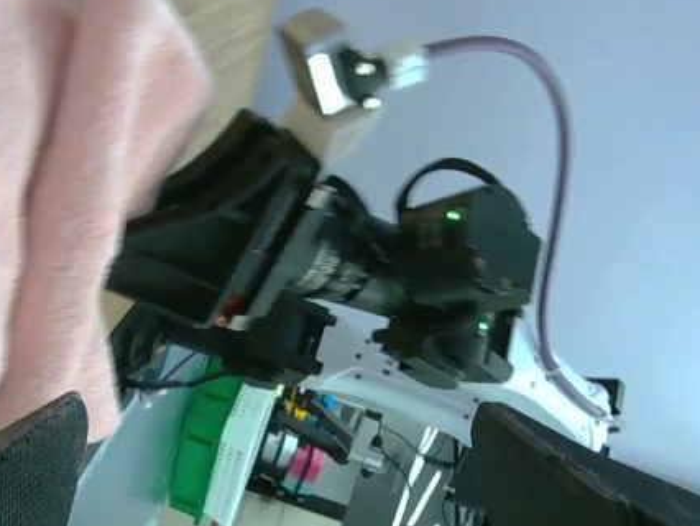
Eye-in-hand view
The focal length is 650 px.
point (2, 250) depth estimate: 20 centimeters
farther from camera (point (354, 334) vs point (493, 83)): point (493, 83)
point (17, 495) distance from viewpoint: 10 centimeters
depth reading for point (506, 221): 33 centimeters
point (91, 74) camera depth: 23 centimeters
